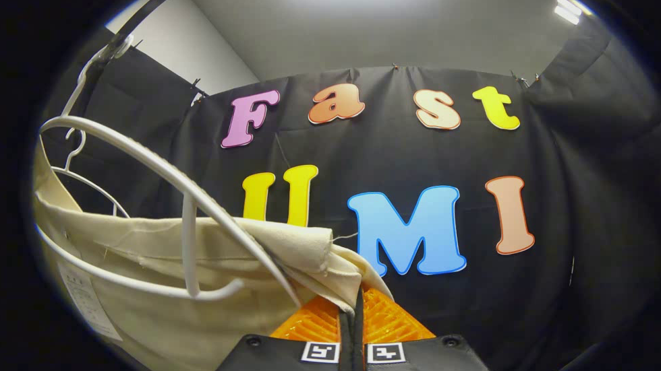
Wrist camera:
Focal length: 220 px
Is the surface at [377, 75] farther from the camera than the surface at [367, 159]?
yep

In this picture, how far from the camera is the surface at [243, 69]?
82.6 inches

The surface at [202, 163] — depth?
34.4 inches

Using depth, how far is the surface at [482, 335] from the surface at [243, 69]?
123.8 inches

